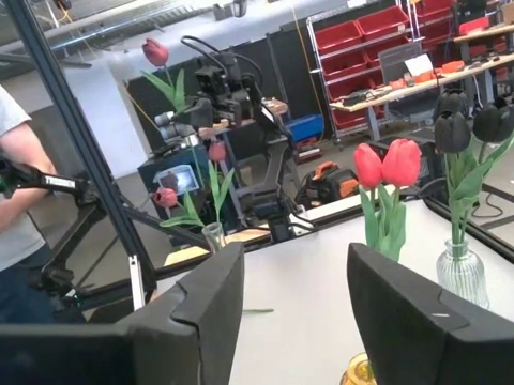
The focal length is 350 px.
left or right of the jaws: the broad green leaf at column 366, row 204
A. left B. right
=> B
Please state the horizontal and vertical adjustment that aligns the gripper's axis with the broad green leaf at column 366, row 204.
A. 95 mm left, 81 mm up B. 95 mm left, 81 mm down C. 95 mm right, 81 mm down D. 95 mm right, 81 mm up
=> C
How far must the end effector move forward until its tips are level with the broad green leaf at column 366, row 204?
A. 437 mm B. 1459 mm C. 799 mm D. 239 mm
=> D
